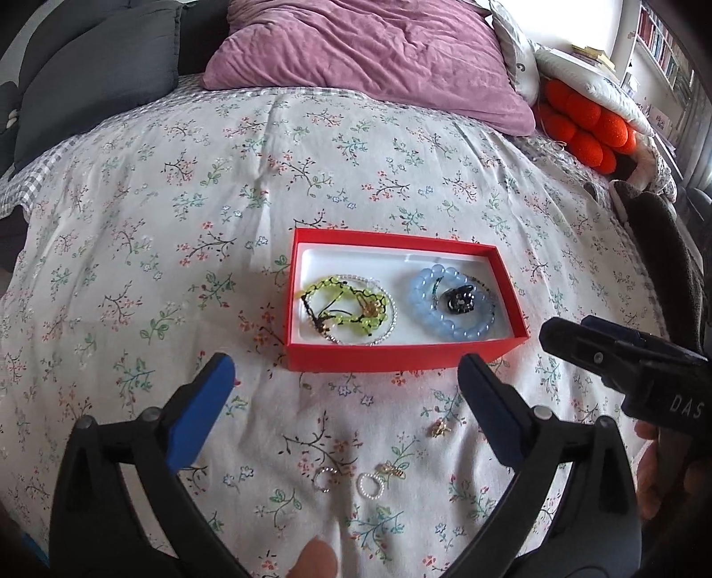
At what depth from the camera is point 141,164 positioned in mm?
284

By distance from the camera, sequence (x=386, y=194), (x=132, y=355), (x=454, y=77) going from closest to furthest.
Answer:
(x=132, y=355)
(x=386, y=194)
(x=454, y=77)

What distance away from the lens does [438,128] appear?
387 millimetres

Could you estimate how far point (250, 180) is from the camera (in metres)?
0.29

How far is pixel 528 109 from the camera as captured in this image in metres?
0.51

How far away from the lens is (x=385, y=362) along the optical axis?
0.592 feet

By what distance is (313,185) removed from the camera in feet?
0.97

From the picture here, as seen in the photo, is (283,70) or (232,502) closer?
(232,502)

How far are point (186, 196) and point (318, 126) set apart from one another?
0.643 feet

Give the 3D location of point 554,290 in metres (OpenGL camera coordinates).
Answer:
(0.267, -0.014, -0.273)

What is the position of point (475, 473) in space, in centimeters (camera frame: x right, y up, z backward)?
(10.2, -15.1, -15.5)

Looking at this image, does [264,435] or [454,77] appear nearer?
[264,435]

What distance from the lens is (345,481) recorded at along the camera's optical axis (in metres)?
0.15

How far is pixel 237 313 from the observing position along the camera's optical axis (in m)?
0.21

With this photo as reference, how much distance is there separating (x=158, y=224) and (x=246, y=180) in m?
0.12

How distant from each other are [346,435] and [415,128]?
413 millimetres

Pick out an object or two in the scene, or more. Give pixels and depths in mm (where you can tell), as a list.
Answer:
- red box (392,356): 171 mm
- purple pillow (370,54): 430 mm
- white pearl ring (370,485)
- gold earring (441,429): 176 mm
- blue bead bracelet (427,311)
- silver ring (324,478)

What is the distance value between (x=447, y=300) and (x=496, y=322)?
0.159 feet
